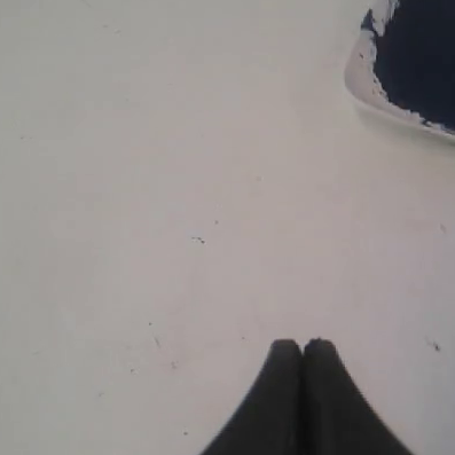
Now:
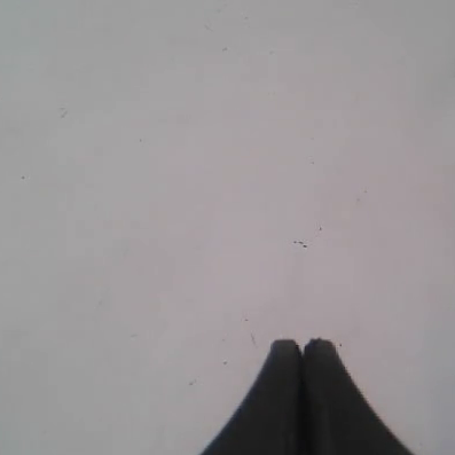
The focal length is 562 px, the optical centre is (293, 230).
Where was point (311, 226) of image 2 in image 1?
[208, 220]
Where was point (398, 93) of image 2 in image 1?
[286, 72]
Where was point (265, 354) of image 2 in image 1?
[170, 358]
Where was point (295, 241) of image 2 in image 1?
[193, 238]
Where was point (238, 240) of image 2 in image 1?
[136, 241]
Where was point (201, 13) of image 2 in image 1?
out of view
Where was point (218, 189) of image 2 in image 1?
[111, 187]
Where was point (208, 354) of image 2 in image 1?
[113, 364]
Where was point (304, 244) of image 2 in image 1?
[202, 240]
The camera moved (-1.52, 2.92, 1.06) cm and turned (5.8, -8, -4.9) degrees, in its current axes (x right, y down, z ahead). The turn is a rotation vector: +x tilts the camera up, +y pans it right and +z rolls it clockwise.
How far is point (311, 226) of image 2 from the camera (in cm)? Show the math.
In image 1: (208, 220)
Lens distortion: small
Corrected for the turn = (208, 220) rotated by (-5.8, 8, 4.9) degrees = (286, 273)
Parallax in y = 273 - 226 = 47 px
Pixels from centre = 273 - 230 = 43 px
Depth = (focal length · move down - pixels from centre · move ahead) / parallax = (562 · 2.92 - 43 · 1.06) / 47 = (1641.04 - 45.58) / 47 = 1595.46 / 47 = 33.9 cm
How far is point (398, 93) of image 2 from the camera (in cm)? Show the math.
In image 1: (286, 72)
Lens distortion: small
Corrected for the turn = (286, 72) rotated by (-5.8, 8, 4.9) degrees = (375, 134)
Parallax in y = 134 - 93 = 41 px
Pixels from centre = 134 - 230 = -96 px
Depth = (focal length · move down - pixels from centre · move ahead) / parallax = (562 · 2.92 - (-96) · 1.06) / 41 = (1641.04 - (-101.76)) / 41 = 1742.8 / 41 = 42.5 cm
